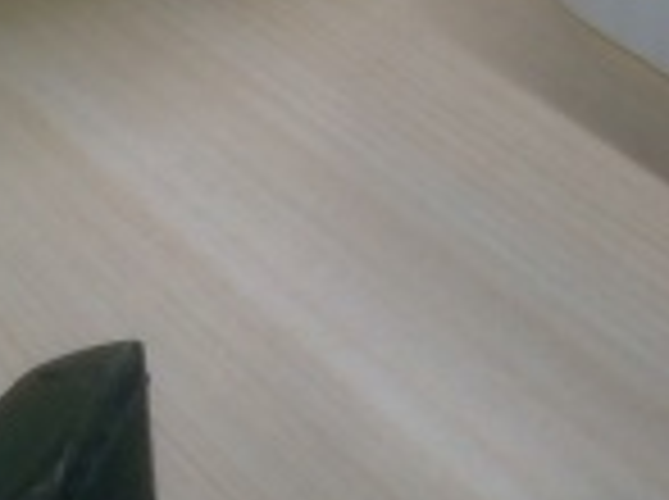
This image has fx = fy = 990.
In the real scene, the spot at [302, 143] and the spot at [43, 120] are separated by 4.7 cm, point to point.
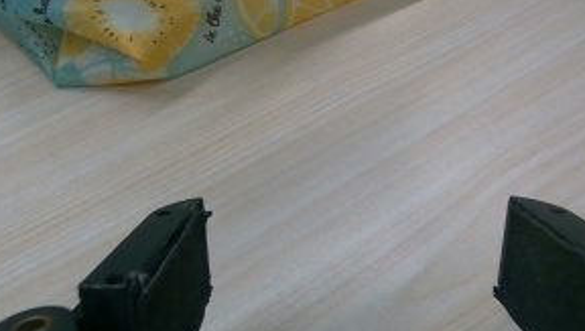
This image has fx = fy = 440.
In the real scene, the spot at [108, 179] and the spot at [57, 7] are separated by 6.5 cm, point to point.
